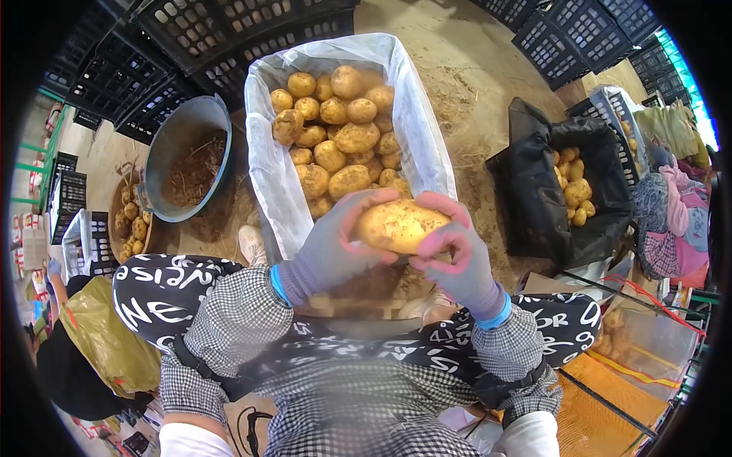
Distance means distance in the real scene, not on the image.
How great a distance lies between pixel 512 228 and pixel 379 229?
0.60 metres

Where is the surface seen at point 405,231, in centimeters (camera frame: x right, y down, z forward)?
(3.6, -0.2, 24.7)

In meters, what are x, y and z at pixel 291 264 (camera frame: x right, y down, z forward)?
(-0.088, 0.035, 0.252)

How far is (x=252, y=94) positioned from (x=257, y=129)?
10.1 centimetres

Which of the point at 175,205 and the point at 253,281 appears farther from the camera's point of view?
the point at 175,205

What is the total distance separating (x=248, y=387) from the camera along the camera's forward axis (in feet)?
0.80

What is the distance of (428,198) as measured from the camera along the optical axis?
0.853 feet

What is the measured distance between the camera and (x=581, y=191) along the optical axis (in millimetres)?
546

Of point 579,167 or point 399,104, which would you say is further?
point 579,167

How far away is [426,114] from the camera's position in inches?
16.00

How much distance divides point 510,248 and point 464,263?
584mm

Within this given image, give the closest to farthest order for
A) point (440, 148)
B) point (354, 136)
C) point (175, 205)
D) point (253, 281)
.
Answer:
1. point (253, 281)
2. point (440, 148)
3. point (354, 136)
4. point (175, 205)

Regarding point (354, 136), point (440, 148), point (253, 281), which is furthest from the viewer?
point (354, 136)

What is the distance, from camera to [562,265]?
44.8 cm

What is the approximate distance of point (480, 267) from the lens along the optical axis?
0.798 ft

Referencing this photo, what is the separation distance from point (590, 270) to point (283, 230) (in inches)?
39.05

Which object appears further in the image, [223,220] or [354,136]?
[223,220]

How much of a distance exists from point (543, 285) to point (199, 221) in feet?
3.71

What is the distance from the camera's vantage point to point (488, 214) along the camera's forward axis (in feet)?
2.30

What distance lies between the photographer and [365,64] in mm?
487

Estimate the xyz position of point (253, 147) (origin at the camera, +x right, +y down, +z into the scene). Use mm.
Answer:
(-216, -160, 376)

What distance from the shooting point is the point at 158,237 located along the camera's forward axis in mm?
662

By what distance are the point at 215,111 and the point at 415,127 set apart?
0.64 m
